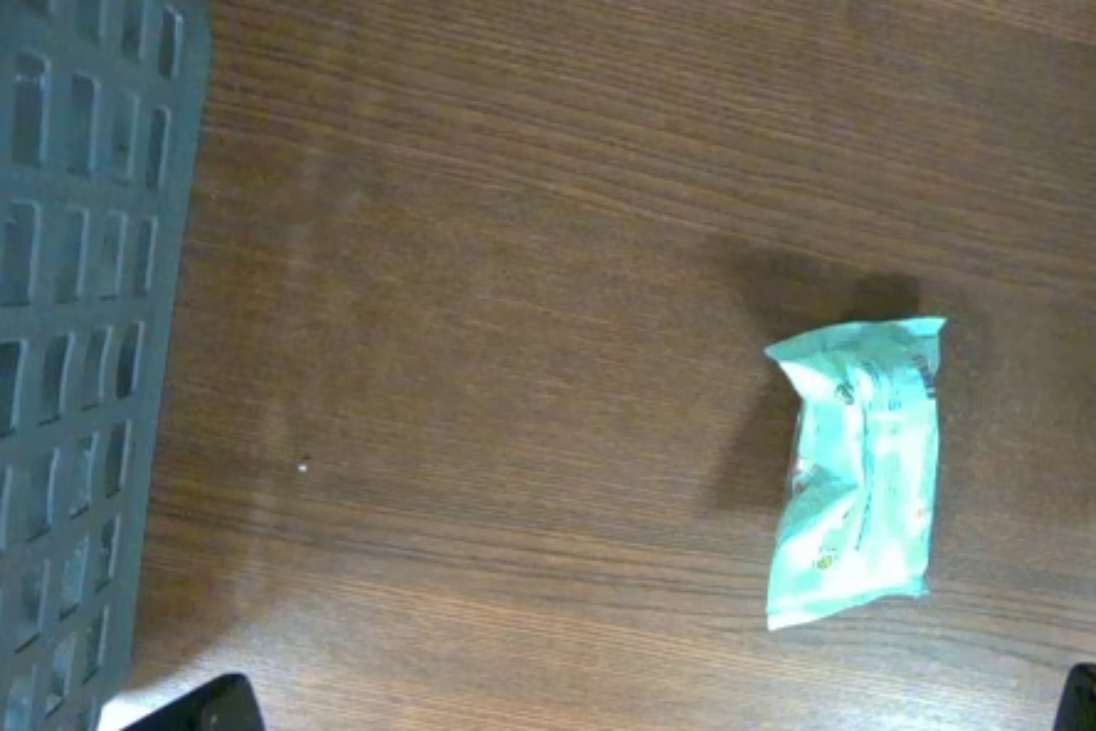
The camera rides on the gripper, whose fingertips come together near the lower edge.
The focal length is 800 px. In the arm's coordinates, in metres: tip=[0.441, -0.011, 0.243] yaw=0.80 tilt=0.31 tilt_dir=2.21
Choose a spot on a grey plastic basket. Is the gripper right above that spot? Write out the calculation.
Grey plastic basket: at (40, 75)
Going straight down, the gripper lands at: (636, 422)
Offset right in the image ≈ -0.163 m
Offset up in the image ≈ 0.111 m
Image right, in the arm's axes = (cos(yaw), sin(yaw)) = (cos(0.80), sin(0.80)) = (0.697, 0.717)
Image up, in the arm's axes = (-sin(yaw), cos(yaw)) = (-0.717, 0.697)
Move = offset right × image right + offset up × image up = -0.163 × (0.697, 0.717) + 0.111 × (-0.717, 0.697) = (-0.193, -0.040) m
New position = tip + move = (0.441, -0.011) + (-0.193, -0.040) = (0.248, -0.051) m
Length of the move = √((-0.193)² + (-0.040)²) = 0.197 m
Lined up (within 0.02 m)? 0.197 ≥ 0.02, so no
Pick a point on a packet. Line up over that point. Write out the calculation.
Packet: at (857, 366)
Going straight down, the gripper lands at: (636, 422)
Offset right in the image ≈ 0.082 m
Offset up in the image ≈ 0.028 m
Image right, in the arm's axes = (cos(yaw), sin(yaw)) = (cos(0.80), sin(0.80)) = (0.697, 0.717)
Image up, in the arm's axes = (-sin(yaw), cos(yaw)) = (-0.717, 0.697)
Move = offset right × image right + offset up × image up = 0.082 × (0.697, 0.717) + 0.028 × (-0.717, 0.697) = (0.037, 0.078) m
New position = tip + move = (0.441, -0.011) + (0.037, 0.078) = (0.478, 0.067) m
Length of the move = √(0.037² + 0.078²) = 0.086 m
Lined up before moving (within 0.02 m)? 0.086 ≥ 0.02, so no
